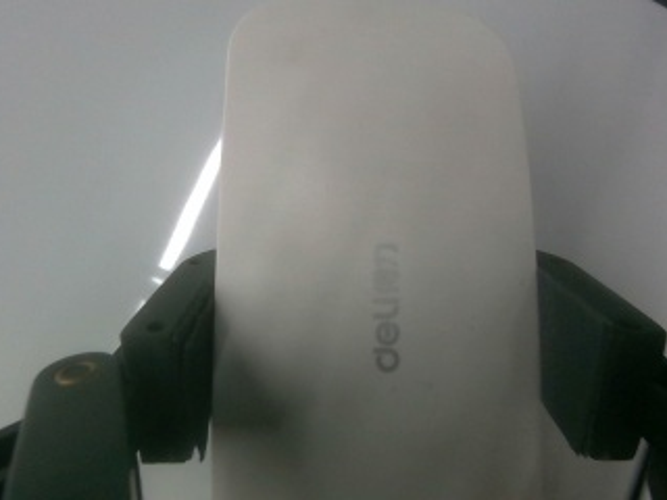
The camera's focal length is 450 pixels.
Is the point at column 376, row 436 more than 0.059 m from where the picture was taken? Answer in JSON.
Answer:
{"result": true}
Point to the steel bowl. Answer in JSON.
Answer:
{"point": null}
